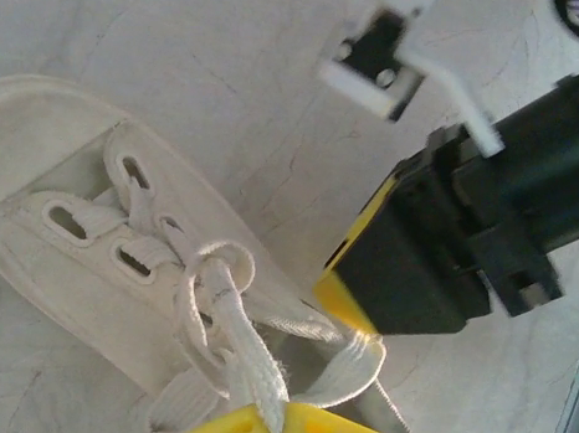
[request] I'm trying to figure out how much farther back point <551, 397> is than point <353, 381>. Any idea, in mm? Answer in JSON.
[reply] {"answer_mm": 134}
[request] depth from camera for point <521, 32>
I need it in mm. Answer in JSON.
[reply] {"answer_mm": 412}
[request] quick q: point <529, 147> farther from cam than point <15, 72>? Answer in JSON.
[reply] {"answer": false}
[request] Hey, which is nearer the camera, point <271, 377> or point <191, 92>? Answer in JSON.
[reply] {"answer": "point <271, 377>"}
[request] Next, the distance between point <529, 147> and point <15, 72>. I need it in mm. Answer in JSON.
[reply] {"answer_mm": 240}
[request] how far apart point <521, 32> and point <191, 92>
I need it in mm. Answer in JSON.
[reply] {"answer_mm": 289}
